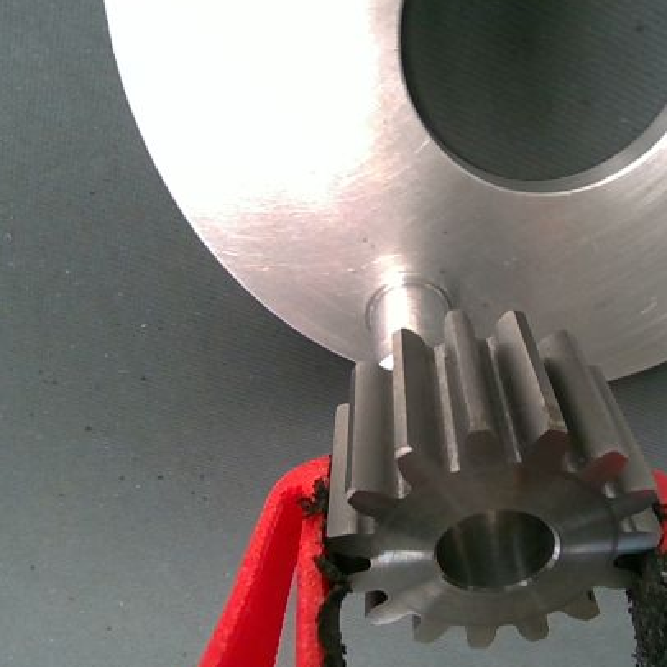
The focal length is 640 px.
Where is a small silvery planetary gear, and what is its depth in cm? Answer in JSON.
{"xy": [493, 487], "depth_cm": 7.4}
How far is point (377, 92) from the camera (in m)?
0.104
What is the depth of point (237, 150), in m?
0.106
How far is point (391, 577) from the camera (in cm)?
8.2
